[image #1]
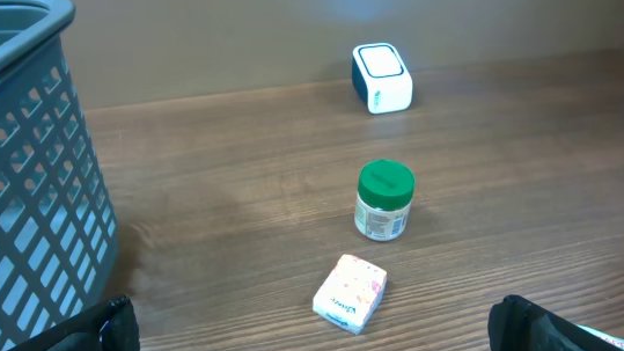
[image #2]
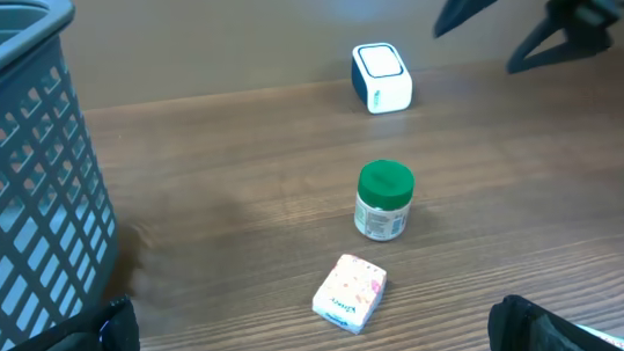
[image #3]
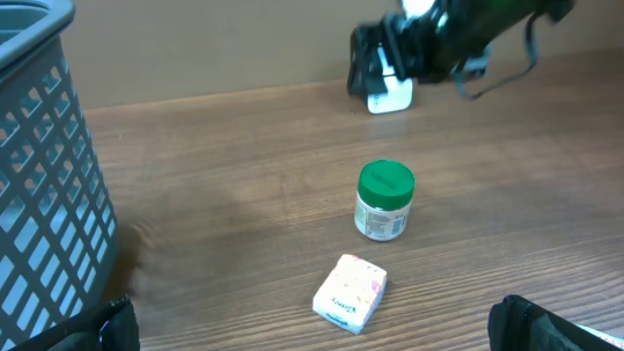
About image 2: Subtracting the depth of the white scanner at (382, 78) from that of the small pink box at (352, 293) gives -29 cm.
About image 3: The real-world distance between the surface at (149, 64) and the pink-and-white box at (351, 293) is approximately 57 cm.
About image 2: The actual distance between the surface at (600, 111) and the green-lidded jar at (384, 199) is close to 57 cm.
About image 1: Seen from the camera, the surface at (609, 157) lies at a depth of 60 cm.
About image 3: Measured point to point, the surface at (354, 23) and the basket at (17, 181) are 64 cm apart.
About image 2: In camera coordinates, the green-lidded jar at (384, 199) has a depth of 43 cm.
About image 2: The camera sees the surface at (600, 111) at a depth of 71 cm.
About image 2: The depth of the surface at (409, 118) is 70 cm.
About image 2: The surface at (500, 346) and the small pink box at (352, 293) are 31 cm apart.
